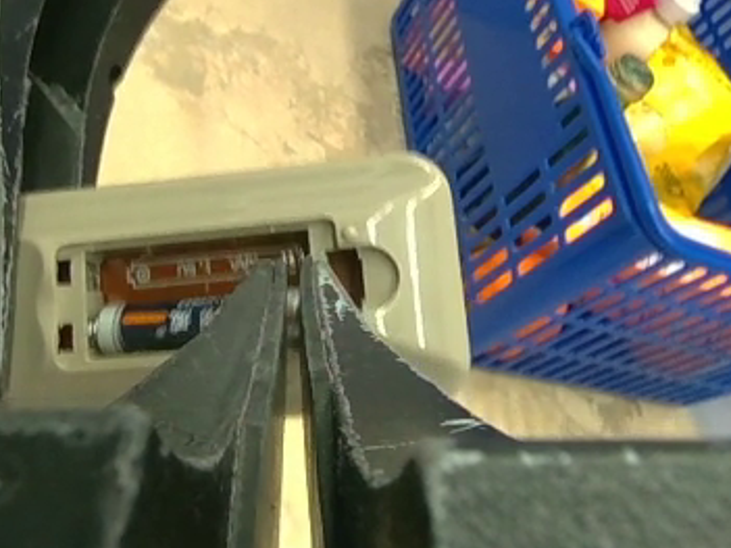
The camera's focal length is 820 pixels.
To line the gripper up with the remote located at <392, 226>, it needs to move 18 mm to the right.
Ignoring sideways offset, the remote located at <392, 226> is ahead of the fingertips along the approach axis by 7 mm.
